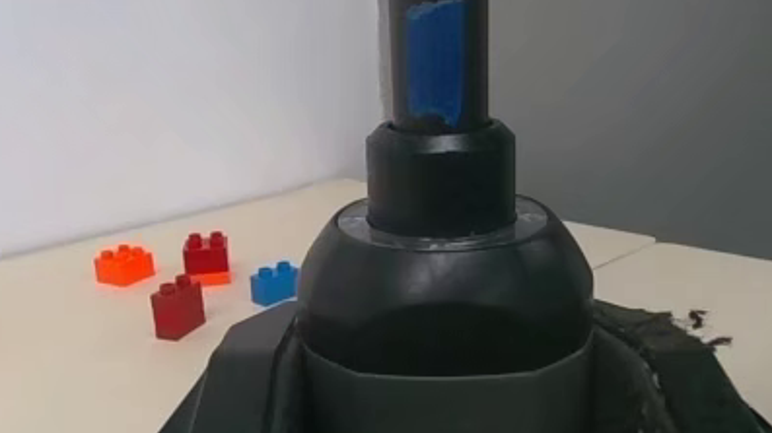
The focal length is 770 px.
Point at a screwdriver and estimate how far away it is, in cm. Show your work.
Location: (438, 430)
Edge pixels: (300, 348), (592, 348)
Size in the image = 592 − 300 = 292 px
Real size ≈ 3.1 cm
Depth = focal length × real size ÷ size in the image = 770 × 3.1 ÷ 292 = 8.2 cm
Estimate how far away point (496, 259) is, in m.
0.077
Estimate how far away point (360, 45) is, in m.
0.863
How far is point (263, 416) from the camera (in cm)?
7.1
